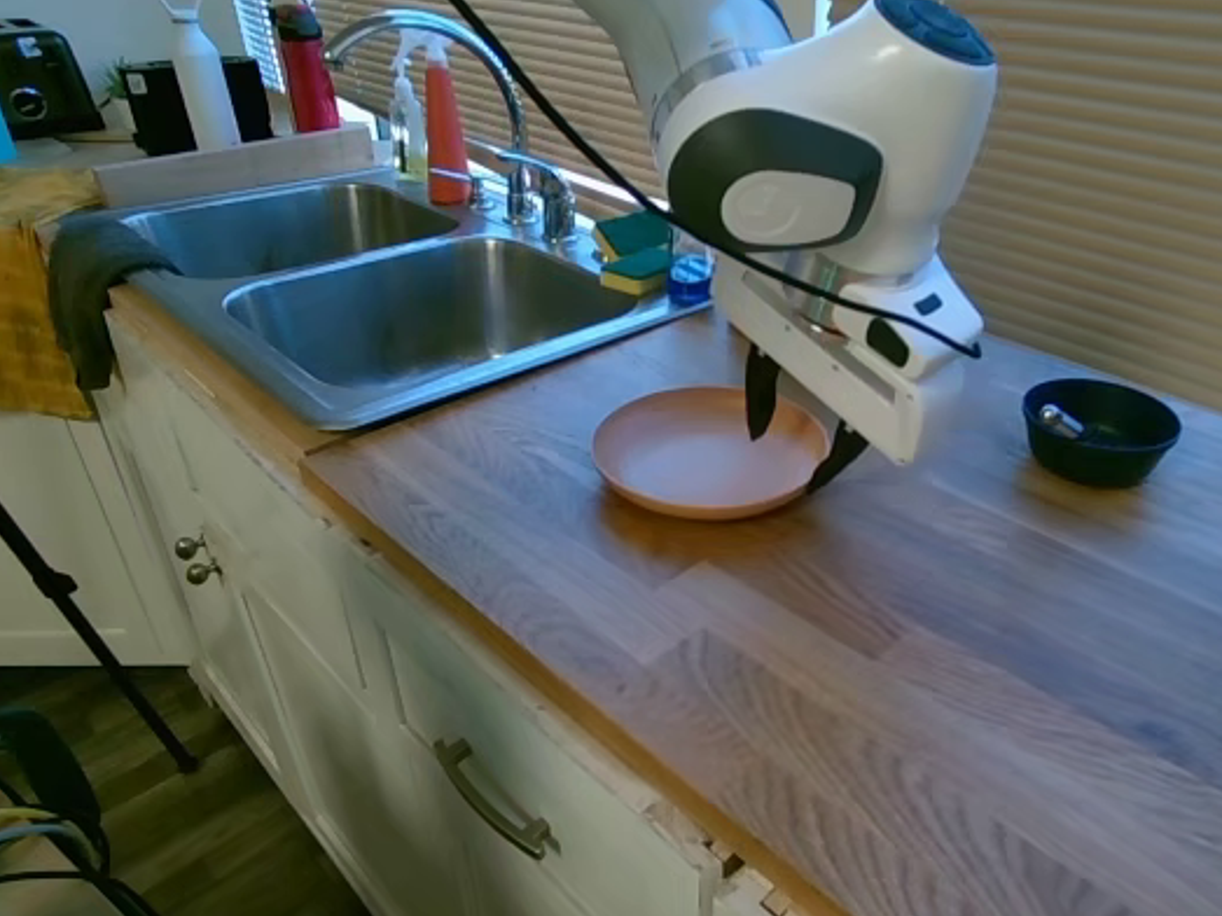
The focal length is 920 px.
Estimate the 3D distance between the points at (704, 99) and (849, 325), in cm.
16.2
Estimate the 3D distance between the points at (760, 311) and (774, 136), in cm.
20.4
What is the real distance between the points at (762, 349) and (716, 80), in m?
0.238
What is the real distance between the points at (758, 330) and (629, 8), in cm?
22.6
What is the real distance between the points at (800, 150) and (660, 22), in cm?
12.9
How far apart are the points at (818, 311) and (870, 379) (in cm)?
6.1
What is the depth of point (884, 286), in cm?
52.9
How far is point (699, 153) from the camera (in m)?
0.442
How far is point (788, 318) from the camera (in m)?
0.614
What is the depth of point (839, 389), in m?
0.606
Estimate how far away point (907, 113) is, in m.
0.450
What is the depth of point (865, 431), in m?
0.605
